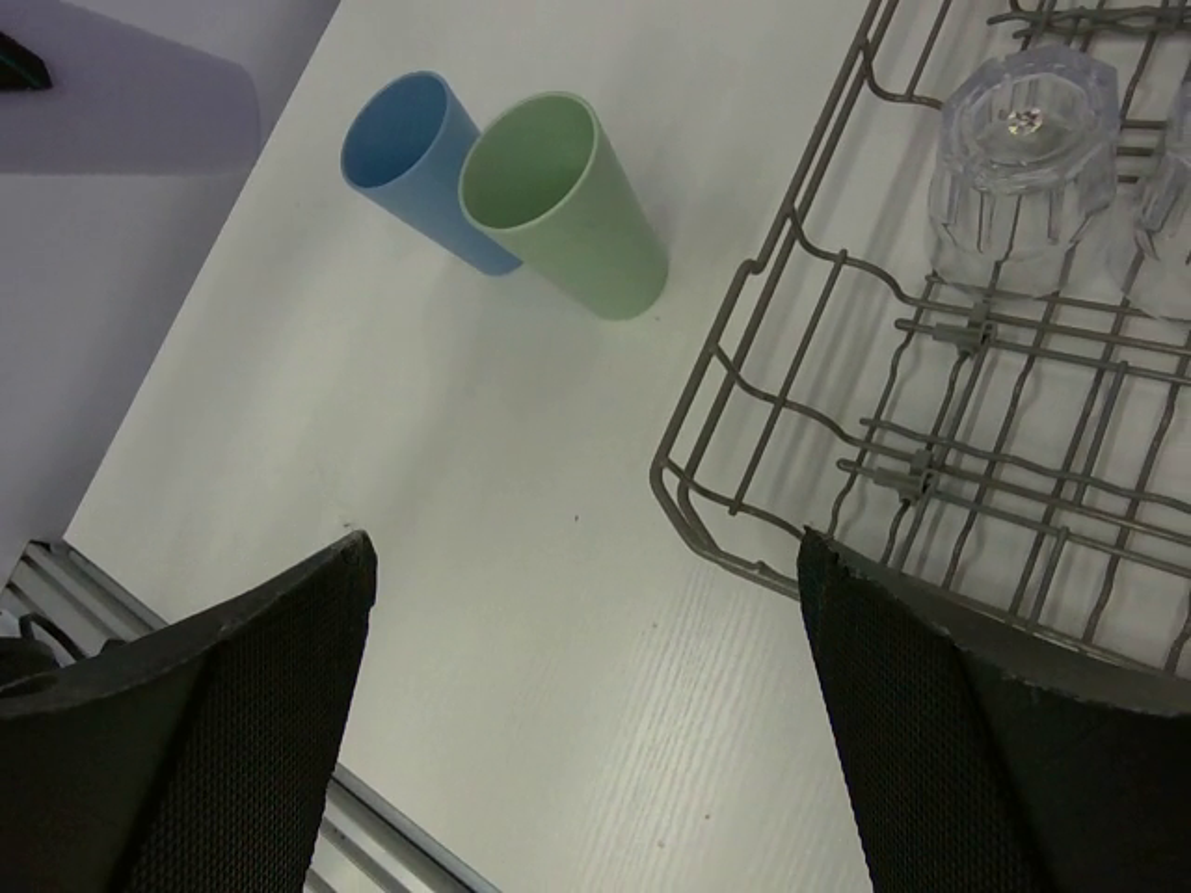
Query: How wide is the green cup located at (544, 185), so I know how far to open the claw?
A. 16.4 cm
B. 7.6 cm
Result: B
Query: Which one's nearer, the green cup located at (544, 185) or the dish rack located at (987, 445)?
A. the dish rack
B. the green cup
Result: A
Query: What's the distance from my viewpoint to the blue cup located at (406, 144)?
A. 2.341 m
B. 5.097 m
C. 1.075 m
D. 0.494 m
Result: D
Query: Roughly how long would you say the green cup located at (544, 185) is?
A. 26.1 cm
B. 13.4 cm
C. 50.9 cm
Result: B
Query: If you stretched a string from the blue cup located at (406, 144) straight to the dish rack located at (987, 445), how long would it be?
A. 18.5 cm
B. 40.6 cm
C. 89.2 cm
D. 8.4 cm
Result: B
